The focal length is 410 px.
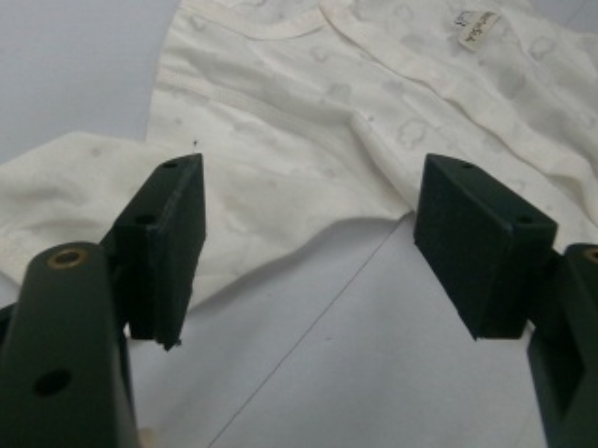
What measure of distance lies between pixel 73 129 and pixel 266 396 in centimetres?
14.1

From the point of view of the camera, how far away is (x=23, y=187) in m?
0.162

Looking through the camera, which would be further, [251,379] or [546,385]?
[251,379]

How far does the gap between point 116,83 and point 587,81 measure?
0.287m

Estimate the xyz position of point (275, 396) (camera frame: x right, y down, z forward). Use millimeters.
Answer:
(-9, 66, 154)

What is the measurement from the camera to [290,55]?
22.1 cm

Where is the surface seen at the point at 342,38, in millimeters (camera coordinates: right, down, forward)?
(25, -108, 235)

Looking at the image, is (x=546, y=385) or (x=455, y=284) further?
(x=455, y=284)

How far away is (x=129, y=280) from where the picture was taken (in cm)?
7.8

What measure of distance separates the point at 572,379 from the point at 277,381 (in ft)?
0.353

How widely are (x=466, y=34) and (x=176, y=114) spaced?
0.627 ft

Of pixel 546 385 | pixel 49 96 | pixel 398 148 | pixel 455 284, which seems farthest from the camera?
pixel 398 148

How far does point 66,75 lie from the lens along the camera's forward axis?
0.613 feet

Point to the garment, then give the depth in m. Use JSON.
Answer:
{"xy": [339, 103], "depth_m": 0.215}

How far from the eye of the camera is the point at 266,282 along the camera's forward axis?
0.170 metres

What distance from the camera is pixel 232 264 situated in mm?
170

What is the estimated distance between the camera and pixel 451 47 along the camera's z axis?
0.253 metres

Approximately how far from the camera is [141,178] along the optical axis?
17.5 centimetres

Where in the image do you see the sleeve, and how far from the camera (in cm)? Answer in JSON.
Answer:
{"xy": [68, 187], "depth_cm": 16.6}
